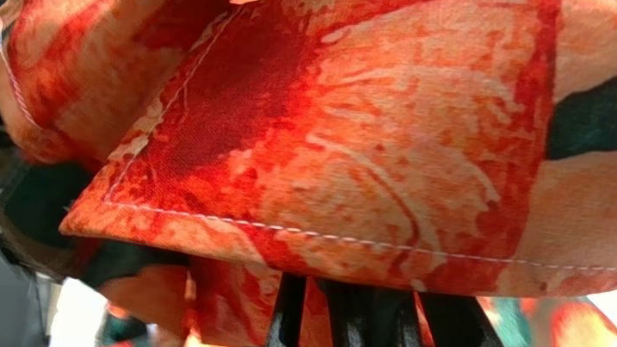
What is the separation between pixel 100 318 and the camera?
0.385 metres

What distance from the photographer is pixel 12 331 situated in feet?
1.317

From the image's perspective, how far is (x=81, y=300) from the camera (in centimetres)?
44.1

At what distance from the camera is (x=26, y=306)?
42.8 centimetres

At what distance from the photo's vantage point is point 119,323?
0.375m
